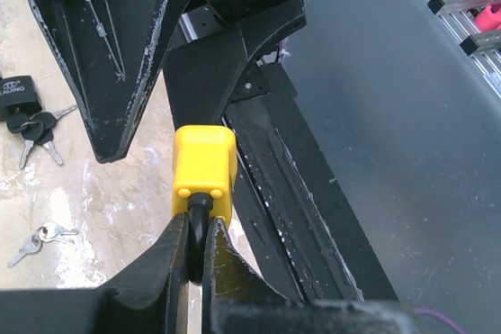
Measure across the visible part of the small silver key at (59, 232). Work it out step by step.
Real span ~ 4.3 cm
Edges: (38, 232), (77, 233)
Span in the image = sqrt((77 - 38)**2 + (233 - 232)**2) = 39 px
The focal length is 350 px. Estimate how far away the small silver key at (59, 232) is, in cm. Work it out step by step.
Distance from the camera = focal length * real span / span in the image = 350 * 4.3 / 39 = 38.6 cm
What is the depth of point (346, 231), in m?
0.455
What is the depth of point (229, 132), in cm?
15.5
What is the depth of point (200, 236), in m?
0.127
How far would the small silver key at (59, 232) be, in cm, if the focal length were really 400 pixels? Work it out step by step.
Distance from the camera = focal length * real span / span in the image = 400 * 4.3 / 39 = 44.1 cm
